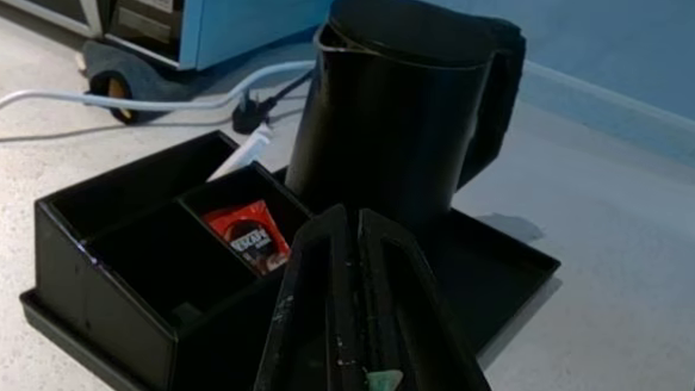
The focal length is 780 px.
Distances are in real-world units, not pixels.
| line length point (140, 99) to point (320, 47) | 295 mm |
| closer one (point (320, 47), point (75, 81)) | point (320, 47) |
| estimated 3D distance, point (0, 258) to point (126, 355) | 157 mm |
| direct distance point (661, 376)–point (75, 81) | 610 mm |
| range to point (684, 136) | 937 mm |
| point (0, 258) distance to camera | 531 mm |
